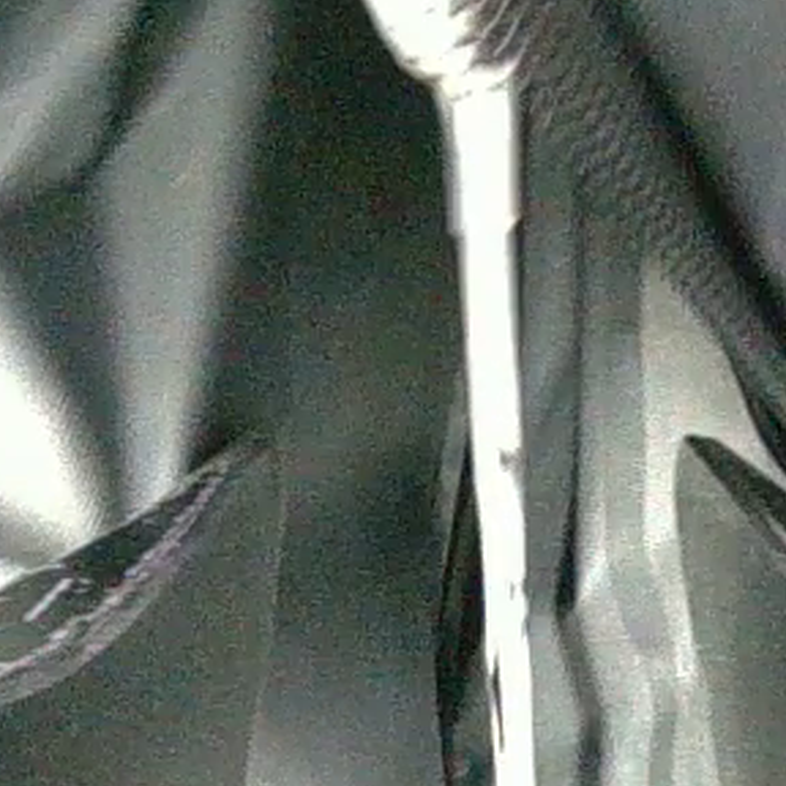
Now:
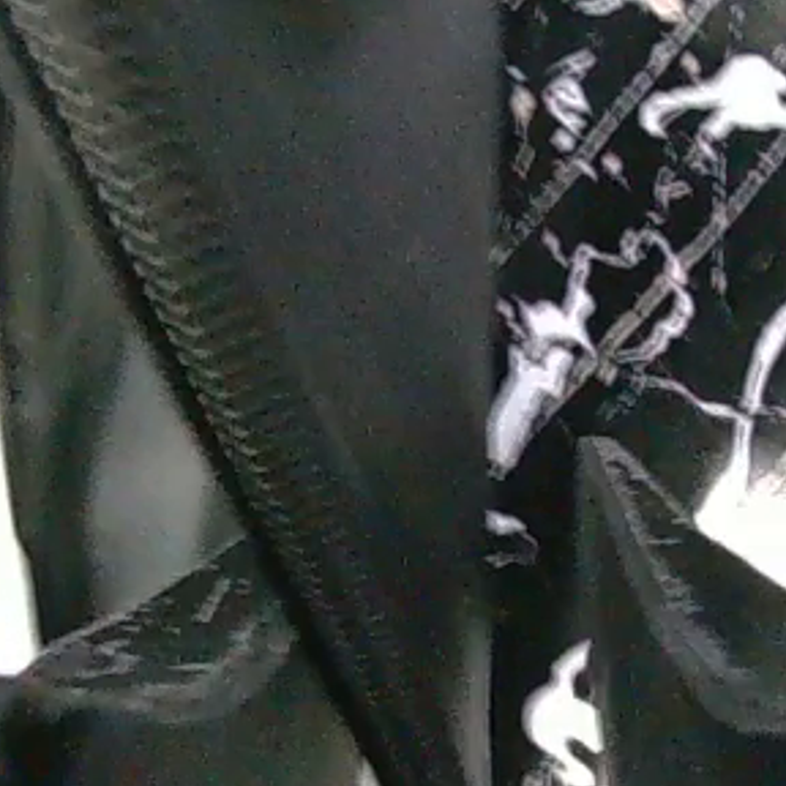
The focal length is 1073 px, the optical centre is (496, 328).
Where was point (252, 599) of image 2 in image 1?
on the gripper
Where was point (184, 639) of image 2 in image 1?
on the gripper
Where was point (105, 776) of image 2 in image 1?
on the gripper
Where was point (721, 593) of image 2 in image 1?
on the gripper
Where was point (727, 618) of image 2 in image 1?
on the gripper
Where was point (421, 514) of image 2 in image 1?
on the gripper
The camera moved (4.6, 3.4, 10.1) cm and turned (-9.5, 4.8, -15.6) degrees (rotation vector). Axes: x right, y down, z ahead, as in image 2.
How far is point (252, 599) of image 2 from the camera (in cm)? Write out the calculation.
Match in image 1: it moves with the camera, so can't triangulate
Estimated depth ≈ 9.3 cm
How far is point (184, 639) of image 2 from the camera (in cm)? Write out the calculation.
Match in image 1: it moves with the camera, so can't triangulate
Estimated depth ≈ 8.0 cm
